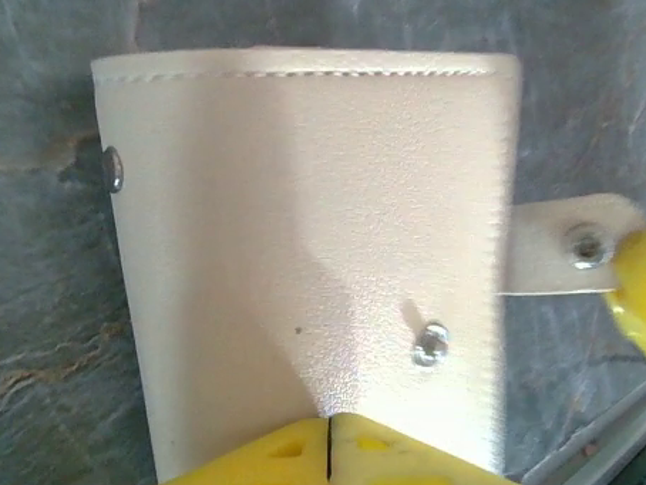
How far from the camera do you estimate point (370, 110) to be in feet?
0.29

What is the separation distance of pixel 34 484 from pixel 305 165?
0.214ft

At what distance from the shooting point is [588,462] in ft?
0.87

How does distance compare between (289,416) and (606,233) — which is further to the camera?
(606,233)

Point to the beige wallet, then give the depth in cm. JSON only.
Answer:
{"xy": [310, 222], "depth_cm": 8.5}

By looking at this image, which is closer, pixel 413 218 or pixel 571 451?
pixel 413 218

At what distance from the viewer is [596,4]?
0.25 meters

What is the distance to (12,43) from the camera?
8.3cm

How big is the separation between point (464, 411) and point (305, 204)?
5.7 cm

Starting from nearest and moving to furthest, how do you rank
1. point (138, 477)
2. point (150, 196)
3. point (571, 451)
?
point (150, 196) → point (138, 477) → point (571, 451)

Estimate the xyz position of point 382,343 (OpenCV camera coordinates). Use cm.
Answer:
(1.0, 1.7, 9.6)

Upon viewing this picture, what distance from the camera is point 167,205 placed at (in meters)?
0.08

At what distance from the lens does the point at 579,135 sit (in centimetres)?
23.8

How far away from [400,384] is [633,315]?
0.180ft

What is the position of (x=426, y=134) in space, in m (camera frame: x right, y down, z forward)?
(0.018, -0.018, 0.095)

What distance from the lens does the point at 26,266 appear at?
0.09 metres

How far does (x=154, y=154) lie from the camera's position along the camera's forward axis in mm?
77
